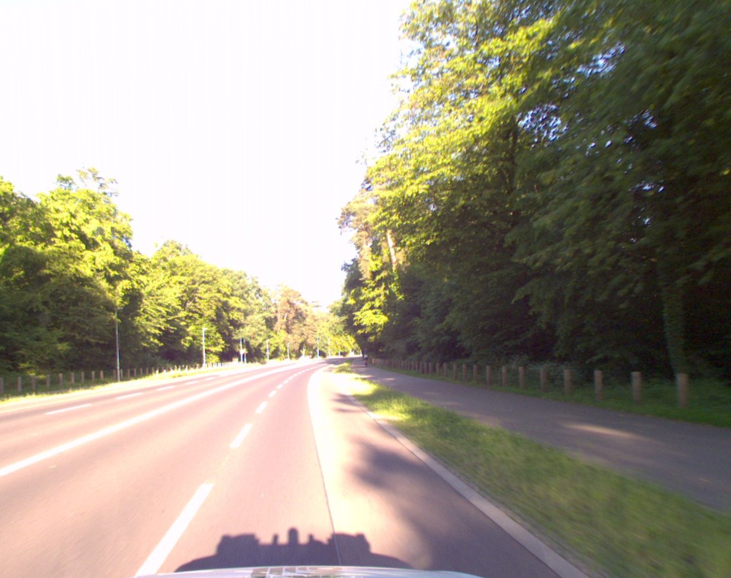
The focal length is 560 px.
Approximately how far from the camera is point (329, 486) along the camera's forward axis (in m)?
6.39

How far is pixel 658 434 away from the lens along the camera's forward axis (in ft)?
33.0

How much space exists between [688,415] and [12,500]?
1200 centimetres

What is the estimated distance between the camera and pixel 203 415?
14184 mm

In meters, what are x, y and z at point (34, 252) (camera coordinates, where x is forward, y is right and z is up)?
(34.84, -22.01, 2.48)

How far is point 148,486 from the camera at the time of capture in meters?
6.29

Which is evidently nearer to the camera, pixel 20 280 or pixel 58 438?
pixel 58 438

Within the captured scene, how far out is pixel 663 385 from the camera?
48.3 ft

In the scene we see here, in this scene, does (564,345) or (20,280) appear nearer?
(564,345)

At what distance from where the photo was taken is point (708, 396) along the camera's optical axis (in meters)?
12.9

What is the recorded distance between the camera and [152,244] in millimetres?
71910

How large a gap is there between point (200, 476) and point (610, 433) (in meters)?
7.33

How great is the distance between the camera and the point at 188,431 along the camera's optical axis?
10.9 meters

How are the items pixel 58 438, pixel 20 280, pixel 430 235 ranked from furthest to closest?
pixel 20 280
pixel 430 235
pixel 58 438

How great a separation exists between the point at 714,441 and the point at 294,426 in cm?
732

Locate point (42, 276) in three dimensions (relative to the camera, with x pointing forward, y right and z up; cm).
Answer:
(3426, -2115, 92)

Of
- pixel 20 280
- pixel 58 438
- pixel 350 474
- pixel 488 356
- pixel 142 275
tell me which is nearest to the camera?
pixel 350 474

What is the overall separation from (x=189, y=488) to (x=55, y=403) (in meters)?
15.2

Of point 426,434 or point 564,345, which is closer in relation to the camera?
point 426,434

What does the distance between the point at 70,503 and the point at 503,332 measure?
20.8 m

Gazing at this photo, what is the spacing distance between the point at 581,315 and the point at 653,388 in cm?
347

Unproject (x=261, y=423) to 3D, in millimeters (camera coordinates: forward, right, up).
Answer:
(12464, -2460, -3060)

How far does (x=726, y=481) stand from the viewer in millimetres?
6606
